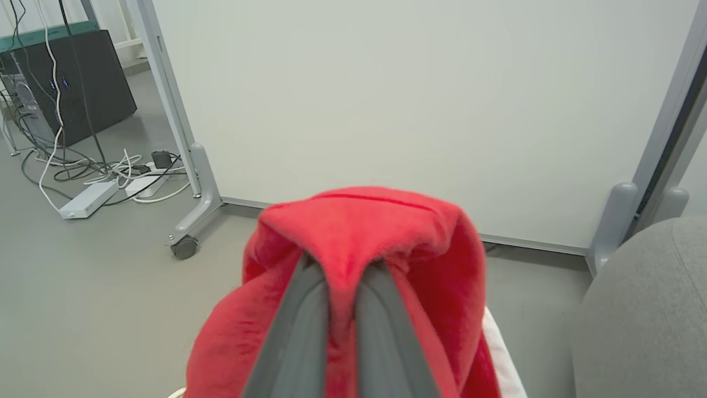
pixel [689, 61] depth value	0.493 m
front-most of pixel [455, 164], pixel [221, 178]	pixel [455, 164]
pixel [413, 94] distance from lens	0.649 m
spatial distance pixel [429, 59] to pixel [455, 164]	0.215 m
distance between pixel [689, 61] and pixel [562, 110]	0.181 m
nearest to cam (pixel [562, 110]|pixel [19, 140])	pixel [562, 110]
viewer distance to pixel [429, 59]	0.606 m
